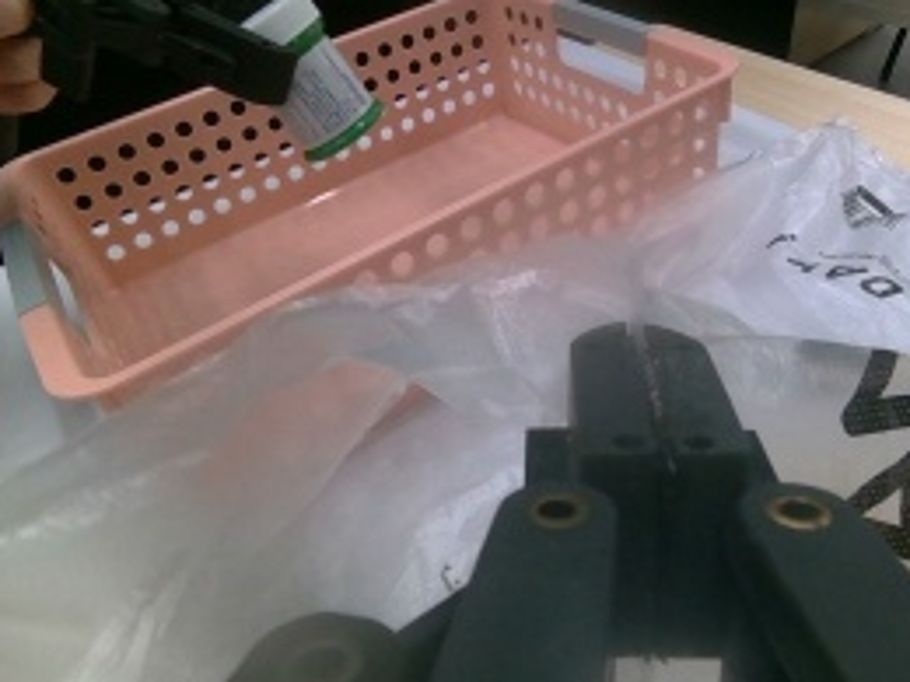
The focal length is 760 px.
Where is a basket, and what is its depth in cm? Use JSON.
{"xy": [173, 225], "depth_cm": 41.7}
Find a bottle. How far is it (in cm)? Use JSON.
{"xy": [330, 110], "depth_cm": 29.0}
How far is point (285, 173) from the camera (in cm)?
43.9
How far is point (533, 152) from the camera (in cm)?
46.3
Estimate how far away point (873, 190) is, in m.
0.342
